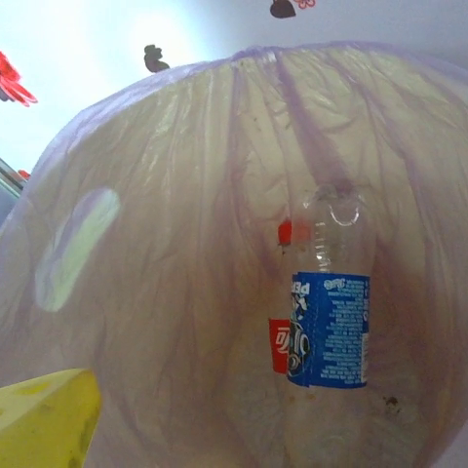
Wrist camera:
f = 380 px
the blue label lateral position vs fingertips (inches) ... right by 1.2
the bottle near (321, 272) lateral position vs fingertips (inches) ... right by 1.1
approach-axis distance from the jaw tips to the bottle near (321, 272) (inches) ... 6.4
the blue label forward separation from the jaw tips along the gripper's axis (inches) ... 5.2
